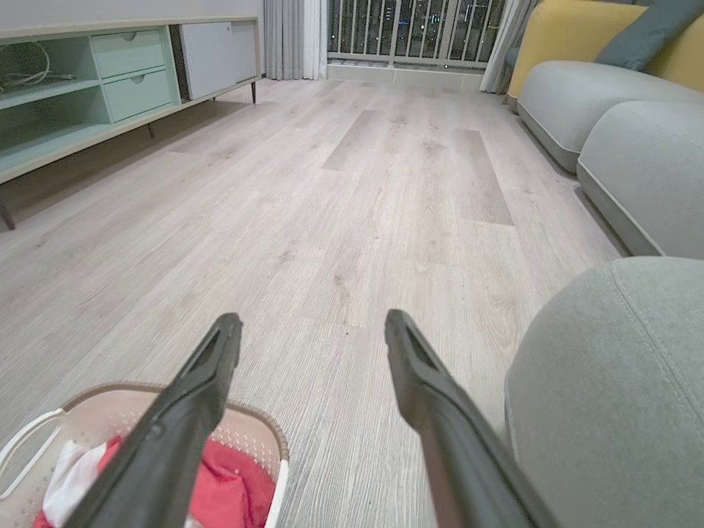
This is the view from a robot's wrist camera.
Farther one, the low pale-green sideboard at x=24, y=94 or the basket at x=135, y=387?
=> That's the low pale-green sideboard.
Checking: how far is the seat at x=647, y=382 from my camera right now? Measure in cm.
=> I'd say 32.2 cm.
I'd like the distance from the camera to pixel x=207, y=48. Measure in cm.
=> The depth is 185.9 cm.
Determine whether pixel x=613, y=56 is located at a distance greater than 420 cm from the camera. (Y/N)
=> N
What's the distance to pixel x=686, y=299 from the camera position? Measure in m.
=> Close to 0.367 m.
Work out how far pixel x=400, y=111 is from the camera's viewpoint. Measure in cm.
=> Roughly 271.6 cm from the viewpoint.
